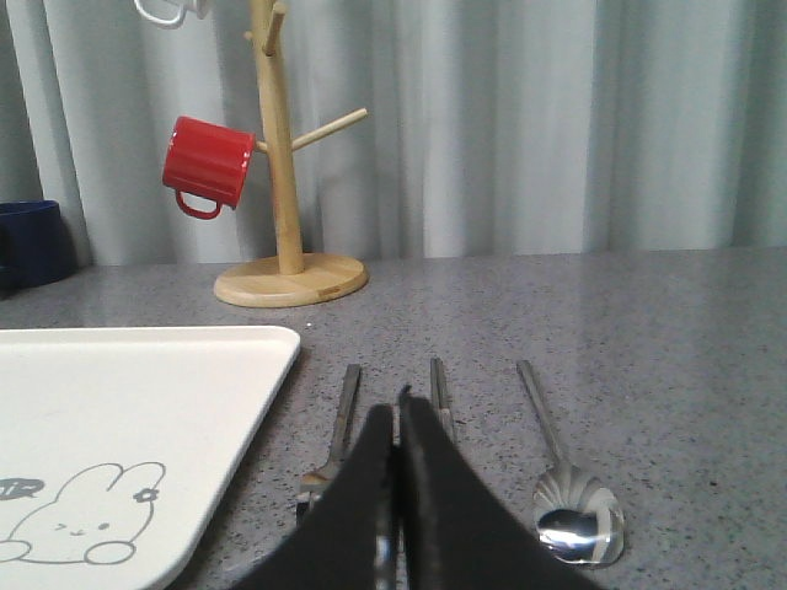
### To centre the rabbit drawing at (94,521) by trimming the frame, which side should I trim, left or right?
right

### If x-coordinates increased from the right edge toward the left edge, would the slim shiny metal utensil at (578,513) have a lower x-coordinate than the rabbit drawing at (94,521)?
yes

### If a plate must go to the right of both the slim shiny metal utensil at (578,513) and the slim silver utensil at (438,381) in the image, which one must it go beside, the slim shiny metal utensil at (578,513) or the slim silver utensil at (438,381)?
the slim shiny metal utensil

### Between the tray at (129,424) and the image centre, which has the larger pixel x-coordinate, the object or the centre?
the centre

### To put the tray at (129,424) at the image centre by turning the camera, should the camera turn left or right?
left

